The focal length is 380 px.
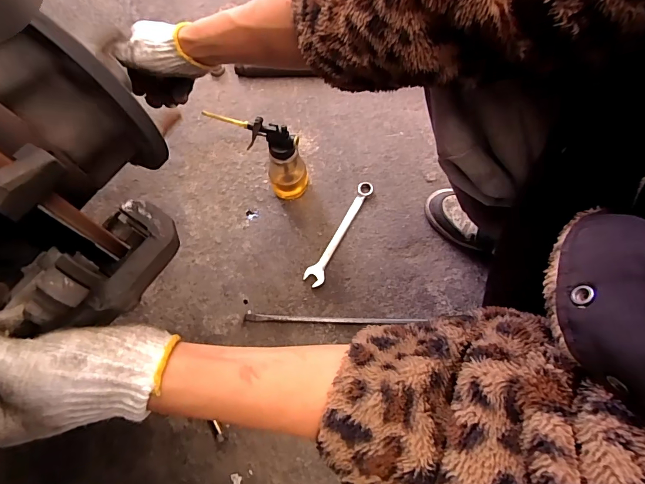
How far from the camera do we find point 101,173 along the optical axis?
13.88 inches

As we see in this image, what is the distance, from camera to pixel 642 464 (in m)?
0.17

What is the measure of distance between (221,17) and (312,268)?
0.39m

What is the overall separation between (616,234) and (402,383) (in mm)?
145

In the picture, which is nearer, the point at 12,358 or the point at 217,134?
the point at 12,358

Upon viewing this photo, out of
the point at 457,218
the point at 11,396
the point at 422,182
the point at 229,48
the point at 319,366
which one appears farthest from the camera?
the point at 422,182

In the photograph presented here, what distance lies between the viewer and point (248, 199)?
2.311 ft

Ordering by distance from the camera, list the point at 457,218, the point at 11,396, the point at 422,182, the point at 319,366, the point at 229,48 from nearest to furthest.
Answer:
the point at 11,396 → the point at 319,366 → the point at 229,48 → the point at 457,218 → the point at 422,182

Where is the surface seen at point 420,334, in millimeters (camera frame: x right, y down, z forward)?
(74, 70, 285)

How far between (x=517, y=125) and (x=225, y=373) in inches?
12.43

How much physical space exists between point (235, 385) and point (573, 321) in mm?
197

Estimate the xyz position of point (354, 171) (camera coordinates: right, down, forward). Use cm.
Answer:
(6.1, -13.4, 71.4)

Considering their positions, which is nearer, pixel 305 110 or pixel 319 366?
pixel 319 366

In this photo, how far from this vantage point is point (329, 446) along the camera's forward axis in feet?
0.79

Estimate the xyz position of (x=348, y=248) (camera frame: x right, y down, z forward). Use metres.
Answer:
(0.046, 0.011, 0.665)

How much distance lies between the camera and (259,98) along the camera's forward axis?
770 millimetres

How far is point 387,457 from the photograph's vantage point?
9.07 inches

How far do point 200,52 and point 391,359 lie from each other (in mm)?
392

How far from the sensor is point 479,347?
0.23 m

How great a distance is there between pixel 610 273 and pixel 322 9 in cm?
27.0

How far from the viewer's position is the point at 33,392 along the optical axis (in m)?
0.20

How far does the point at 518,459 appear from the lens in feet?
0.65

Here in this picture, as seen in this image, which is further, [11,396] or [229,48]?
[229,48]
